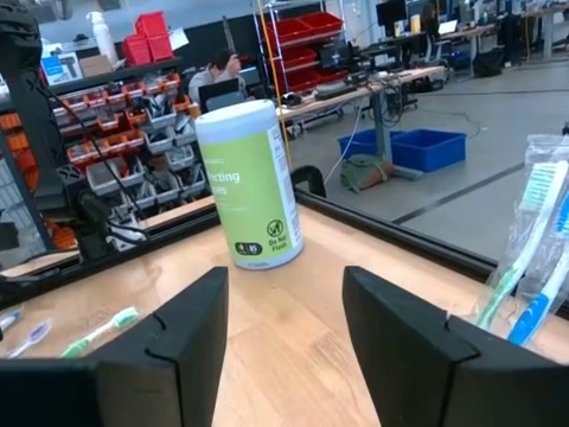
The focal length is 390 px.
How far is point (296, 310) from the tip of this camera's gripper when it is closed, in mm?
335

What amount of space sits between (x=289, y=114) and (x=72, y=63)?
1271mm

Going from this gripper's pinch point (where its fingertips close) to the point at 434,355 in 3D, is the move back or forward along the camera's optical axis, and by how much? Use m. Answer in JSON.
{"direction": "back", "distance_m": 0.044}

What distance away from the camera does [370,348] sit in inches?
3.54

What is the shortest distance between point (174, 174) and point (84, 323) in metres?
1.840

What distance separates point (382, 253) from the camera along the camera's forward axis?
50.9cm

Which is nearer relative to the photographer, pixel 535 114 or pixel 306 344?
pixel 306 344

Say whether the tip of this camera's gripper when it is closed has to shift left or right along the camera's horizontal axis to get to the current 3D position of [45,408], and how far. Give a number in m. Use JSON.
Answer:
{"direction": "left", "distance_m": 0.022}

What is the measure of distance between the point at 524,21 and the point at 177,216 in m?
6.288

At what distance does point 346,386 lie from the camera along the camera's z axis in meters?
0.326

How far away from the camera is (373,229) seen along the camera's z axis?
1.820 feet

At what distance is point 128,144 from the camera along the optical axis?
2080 mm

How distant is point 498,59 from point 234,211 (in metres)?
6.120

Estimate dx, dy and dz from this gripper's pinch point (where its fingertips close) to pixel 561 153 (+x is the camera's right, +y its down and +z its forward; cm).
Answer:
(15.0, -5.1, 11.3)

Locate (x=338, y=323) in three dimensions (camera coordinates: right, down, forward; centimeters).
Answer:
(5.4, 11.3, 40.1)

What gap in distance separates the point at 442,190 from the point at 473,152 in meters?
0.804

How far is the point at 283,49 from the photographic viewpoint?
475.9 cm

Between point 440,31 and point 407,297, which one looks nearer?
point 407,297

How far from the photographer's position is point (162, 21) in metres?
1.976

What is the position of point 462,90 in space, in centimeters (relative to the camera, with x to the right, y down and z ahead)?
(239.8, -166.4, 542.0)

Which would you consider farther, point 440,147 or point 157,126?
point 440,147

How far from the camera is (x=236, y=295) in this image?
481 millimetres

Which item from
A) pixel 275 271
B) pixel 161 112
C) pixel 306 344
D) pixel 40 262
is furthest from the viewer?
pixel 161 112

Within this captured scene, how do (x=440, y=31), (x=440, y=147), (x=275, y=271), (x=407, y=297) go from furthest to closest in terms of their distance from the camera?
(x=440, y=31), (x=440, y=147), (x=275, y=271), (x=407, y=297)

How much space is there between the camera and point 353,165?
317.5cm

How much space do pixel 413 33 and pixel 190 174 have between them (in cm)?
392.0

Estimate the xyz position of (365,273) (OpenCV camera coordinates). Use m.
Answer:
(0.021, 0.016, 0.102)
